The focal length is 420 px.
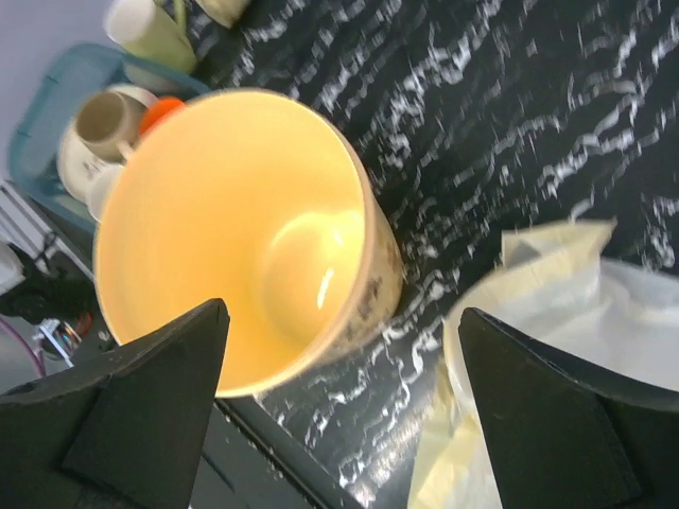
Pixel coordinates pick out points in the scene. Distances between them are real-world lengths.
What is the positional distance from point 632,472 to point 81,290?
724 mm

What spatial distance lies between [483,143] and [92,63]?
62.2 centimetres

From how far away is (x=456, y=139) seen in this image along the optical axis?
0.525 metres

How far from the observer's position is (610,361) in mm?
381

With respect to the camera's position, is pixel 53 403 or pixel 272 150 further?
pixel 272 150

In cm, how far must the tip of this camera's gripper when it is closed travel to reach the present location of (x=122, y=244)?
28.7

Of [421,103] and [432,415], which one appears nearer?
[432,415]

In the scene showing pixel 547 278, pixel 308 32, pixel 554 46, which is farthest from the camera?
pixel 308 32

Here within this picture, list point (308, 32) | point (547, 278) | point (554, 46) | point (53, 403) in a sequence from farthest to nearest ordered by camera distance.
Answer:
point (308, 32)
point (554, 46)
point (547, 278)
point (53, 403)

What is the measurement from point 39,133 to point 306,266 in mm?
513

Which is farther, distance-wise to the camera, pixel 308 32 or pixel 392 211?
pixel 308 32

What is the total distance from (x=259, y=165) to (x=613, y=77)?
0.424m

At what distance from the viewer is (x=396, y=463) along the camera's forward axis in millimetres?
478

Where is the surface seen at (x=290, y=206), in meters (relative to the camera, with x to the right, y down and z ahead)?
(-0.068, -0.067, 0.525)

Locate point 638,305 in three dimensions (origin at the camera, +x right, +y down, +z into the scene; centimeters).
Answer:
(30.1, 4.8, 42.0)

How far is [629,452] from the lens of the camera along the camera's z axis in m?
0.060

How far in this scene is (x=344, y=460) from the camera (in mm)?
496

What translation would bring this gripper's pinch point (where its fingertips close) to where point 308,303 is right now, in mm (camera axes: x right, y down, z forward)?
(-44, 38, 389)

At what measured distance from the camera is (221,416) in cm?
55.1

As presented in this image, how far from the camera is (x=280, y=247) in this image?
549 millimetres

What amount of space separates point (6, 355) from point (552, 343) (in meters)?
0.819

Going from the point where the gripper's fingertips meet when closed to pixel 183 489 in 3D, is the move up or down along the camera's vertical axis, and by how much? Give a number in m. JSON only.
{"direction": "down", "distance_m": 0.043}

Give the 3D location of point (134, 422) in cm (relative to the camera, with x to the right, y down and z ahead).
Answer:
(-4.3, 3.4, 8.5)

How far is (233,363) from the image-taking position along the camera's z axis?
1.234ft

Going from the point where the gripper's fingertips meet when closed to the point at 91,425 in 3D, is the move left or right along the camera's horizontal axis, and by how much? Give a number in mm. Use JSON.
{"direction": "left", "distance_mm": 42}

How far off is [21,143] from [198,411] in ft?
2.454

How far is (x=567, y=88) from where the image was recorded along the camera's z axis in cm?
49.6
